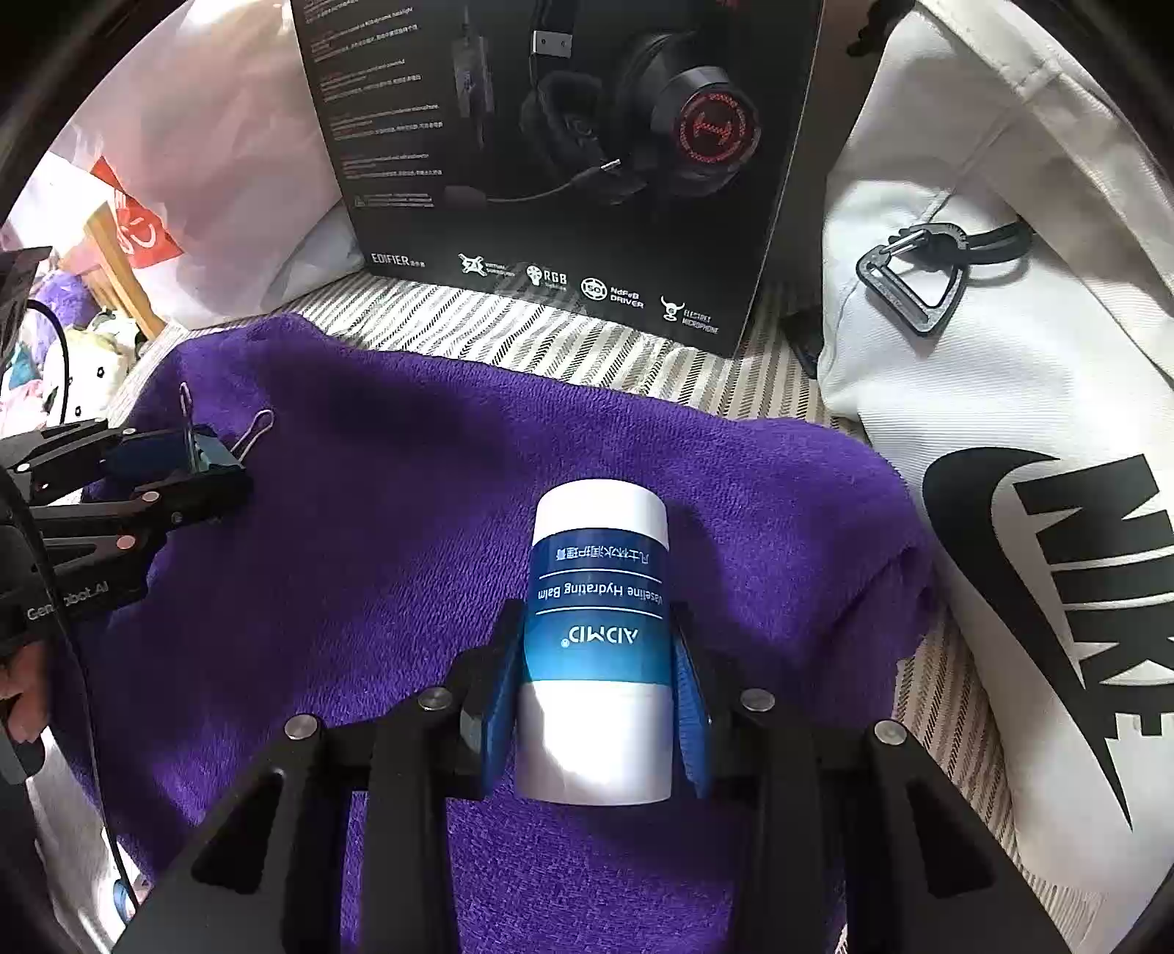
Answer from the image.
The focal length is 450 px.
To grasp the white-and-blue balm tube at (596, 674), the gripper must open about 3.2 centimetres.
